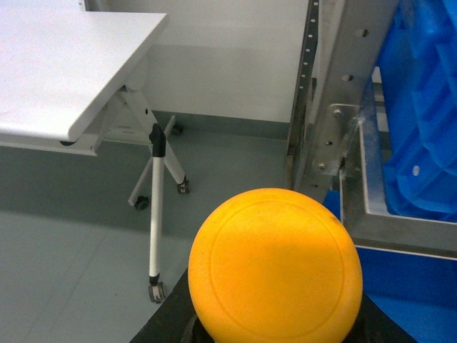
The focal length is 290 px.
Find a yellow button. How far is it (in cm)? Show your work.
Location: (276, 266)
Edge pixels: (188, 265), (360, 265)
Size in the image = 360 − 188 = 172 px
Physical size ≈ 4.0 cm
Depth = focal length × physical size ÷ size in the image = 290 × 4.0 ÷ 172 = 6.7 cm
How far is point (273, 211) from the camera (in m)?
0.070
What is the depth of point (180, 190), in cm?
121.8
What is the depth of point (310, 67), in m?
0.936
